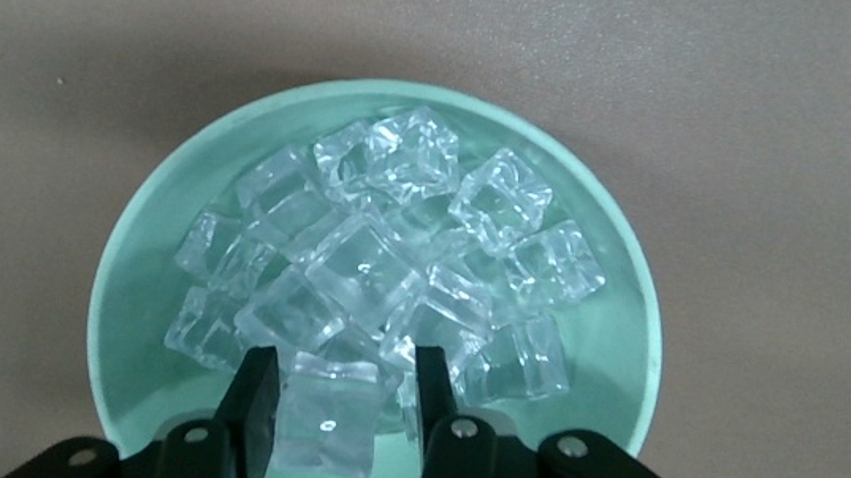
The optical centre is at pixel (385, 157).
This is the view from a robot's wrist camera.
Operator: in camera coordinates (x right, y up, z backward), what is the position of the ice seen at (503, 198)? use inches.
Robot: [1.1, -0.4, -6.0]
